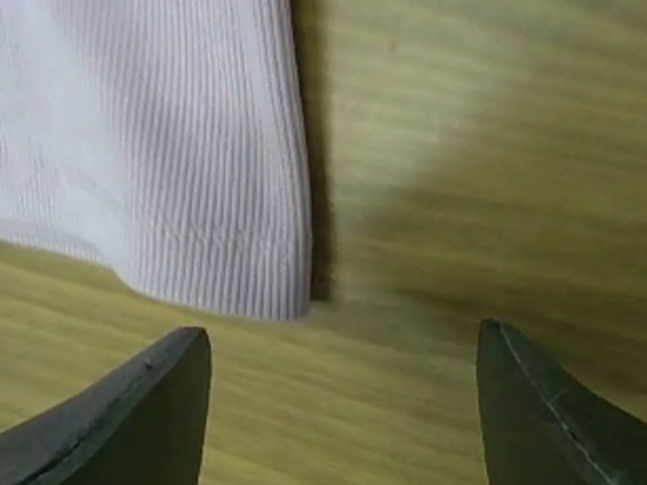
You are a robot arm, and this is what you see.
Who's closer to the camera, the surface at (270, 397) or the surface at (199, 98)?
surface at (199, 98)

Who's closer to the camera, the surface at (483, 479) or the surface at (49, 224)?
surface at (483, 479)

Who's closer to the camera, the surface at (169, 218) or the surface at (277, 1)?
surface at (277, 1)

